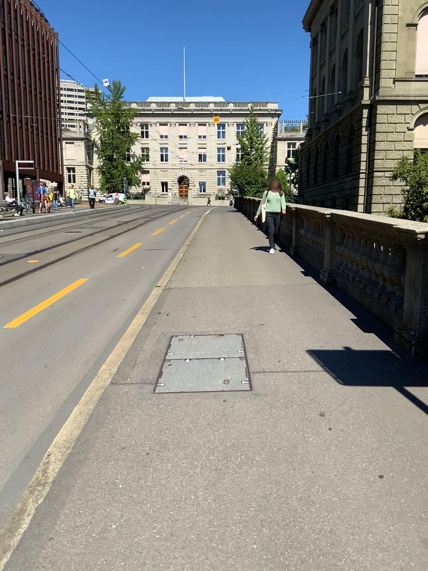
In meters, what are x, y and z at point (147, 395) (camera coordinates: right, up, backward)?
(-0.48, -0.79, -3.37)

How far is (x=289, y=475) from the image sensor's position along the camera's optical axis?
2.36 metres

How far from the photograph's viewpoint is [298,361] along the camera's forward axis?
3951 mm

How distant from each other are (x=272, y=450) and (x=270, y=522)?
57 cm

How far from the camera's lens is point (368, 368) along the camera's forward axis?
378cm

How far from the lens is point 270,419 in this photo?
295 cm

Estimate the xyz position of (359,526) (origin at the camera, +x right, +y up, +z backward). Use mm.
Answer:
(604, -1018, -1989)

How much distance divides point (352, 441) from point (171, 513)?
1.11 meters

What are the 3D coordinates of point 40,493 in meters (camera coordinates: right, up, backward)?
(-0.85, -1.01, -2.29)

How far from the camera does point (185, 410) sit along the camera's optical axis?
3.11 m

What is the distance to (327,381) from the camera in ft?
11.6

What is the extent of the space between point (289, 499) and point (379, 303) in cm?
319

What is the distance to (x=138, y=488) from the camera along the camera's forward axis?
7.52ft

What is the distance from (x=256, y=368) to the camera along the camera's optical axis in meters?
3.81

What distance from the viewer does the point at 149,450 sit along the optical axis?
8.63 ft

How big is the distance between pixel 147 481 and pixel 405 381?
2.08 m
